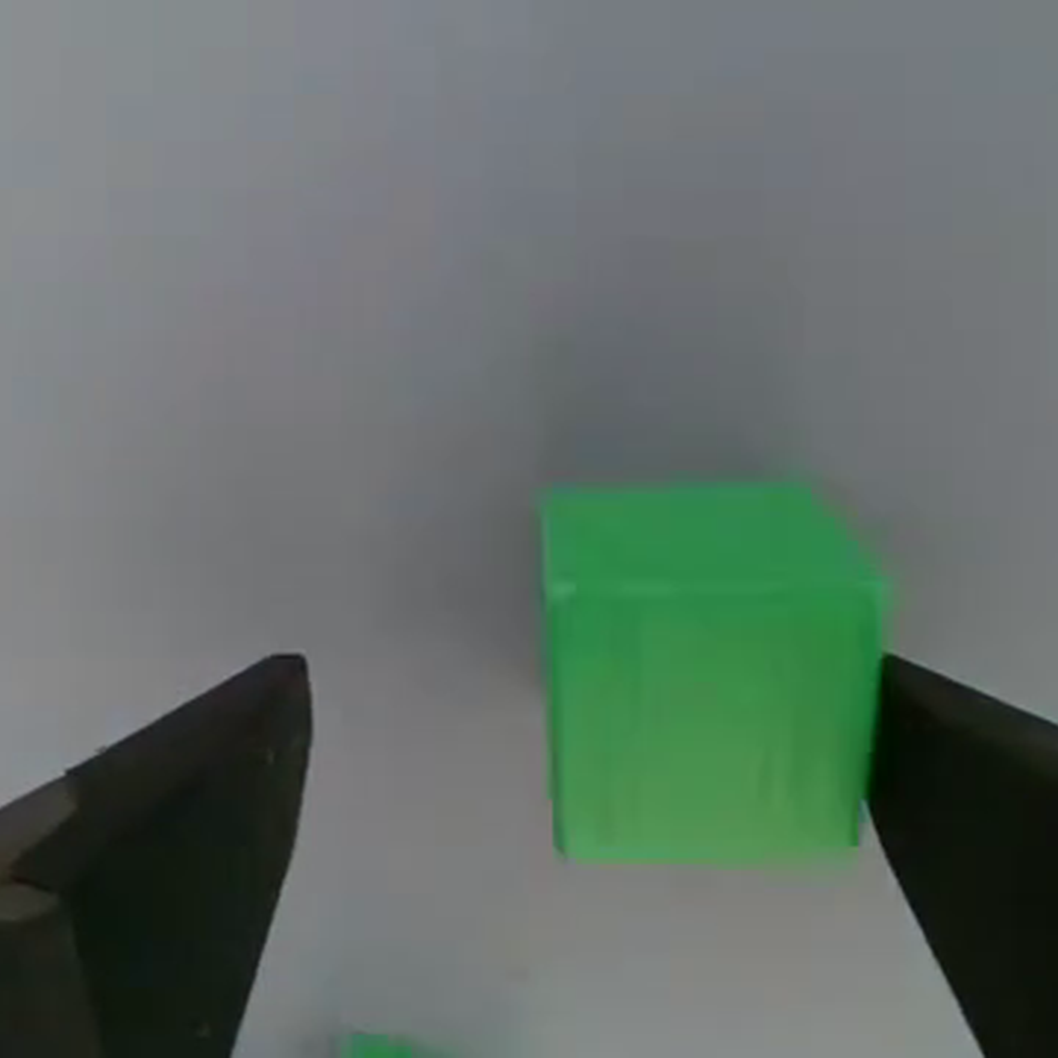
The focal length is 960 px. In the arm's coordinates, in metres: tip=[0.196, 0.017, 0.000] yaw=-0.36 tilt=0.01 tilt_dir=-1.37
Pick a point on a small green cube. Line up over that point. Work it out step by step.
Small green cube: pixel (703, 674)
Where the gripper would land: (577, 703)
Offset right in the image ≈ 0.010 m
Offset up in the image ≈ 0.014 m
Image right, in the arm's axes = (cos(yaw), sin(yaw)) = (cos(-0.36), sin(-0.36)) = (0.936, -0.352)
Image up, in the arm's axes = (-sin(yaw), cos(yaw)) = (0.352, 0.936)
Move = offset right × image right + offset up × image up = 0.010 × (0.936, -0.352) + 0.014 × (0.352, 0.936) = (0.014, 0.010) m
Goal = tip + move = (0.196, 0.017) + (0.014, 0.010) = (0.210, 0.027) m
Length of the move = √(0.014² + 0.010²) = 0.017 m
Lined up already (within 0.02 m)? 0.017 < 0.02, so yes
